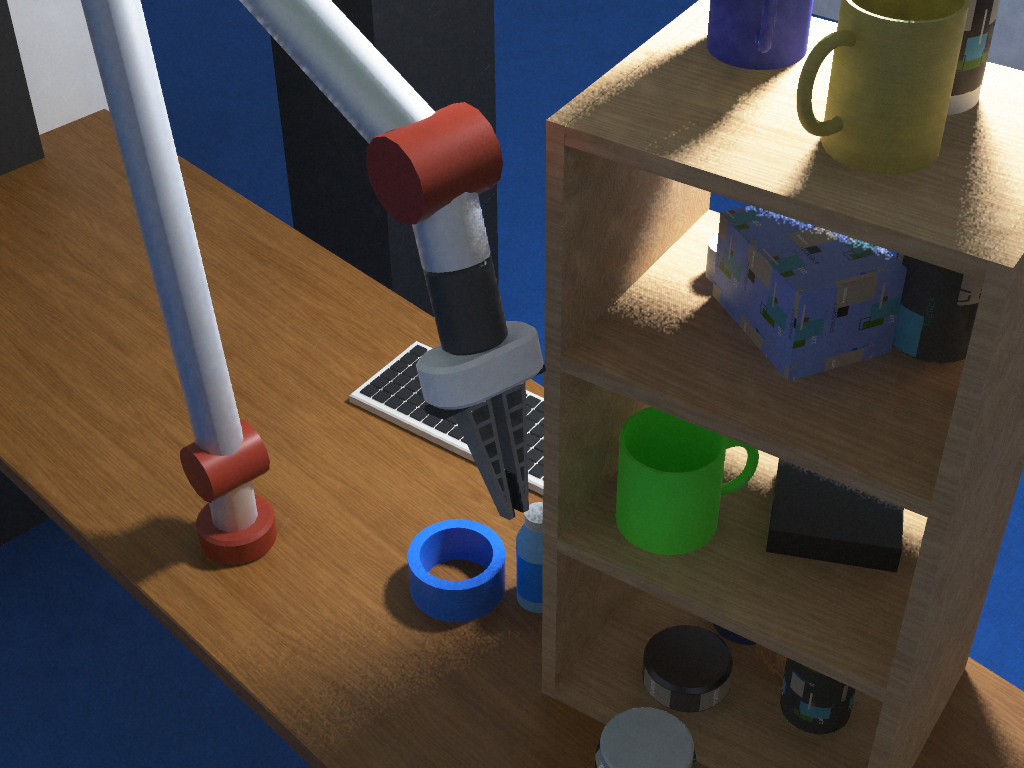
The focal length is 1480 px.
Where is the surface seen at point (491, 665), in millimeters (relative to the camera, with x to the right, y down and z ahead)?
(-20, 280, 1466)

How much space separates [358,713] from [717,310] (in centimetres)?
53.7

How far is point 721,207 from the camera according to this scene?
10.921ft

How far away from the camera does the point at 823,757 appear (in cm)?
136.0

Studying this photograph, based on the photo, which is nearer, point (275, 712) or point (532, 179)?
point (275, 712)

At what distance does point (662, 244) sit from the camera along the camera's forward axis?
126.1cm

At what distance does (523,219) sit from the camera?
3.30 m

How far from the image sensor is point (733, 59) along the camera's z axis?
1.10 metres

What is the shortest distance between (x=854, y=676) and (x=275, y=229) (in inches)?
46.14

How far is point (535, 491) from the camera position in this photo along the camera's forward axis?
1.65 m

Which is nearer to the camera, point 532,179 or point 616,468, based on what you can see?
point 616,468

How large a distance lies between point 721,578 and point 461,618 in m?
0.35

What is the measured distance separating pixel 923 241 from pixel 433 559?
77.6cm

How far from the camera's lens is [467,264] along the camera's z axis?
100.4 centimetres

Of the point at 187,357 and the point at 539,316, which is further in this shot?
the point at 539,316

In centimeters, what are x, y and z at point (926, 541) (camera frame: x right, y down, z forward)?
(29.6, 11.2, 105.4)

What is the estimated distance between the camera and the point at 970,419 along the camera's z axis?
3.196 ft
